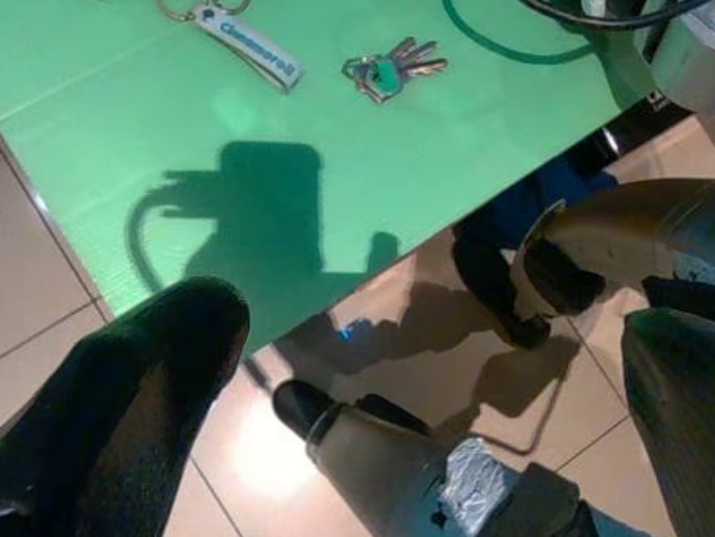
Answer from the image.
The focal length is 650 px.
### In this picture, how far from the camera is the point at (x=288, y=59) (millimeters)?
322 mm.

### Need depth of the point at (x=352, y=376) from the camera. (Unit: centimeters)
82.0 cm.

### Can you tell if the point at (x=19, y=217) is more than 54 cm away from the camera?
Yep.

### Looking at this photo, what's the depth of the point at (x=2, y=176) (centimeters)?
78.2 cm.

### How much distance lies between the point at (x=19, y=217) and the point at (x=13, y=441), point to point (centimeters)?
81.7 cm.

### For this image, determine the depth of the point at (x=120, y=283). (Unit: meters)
0.303 m.

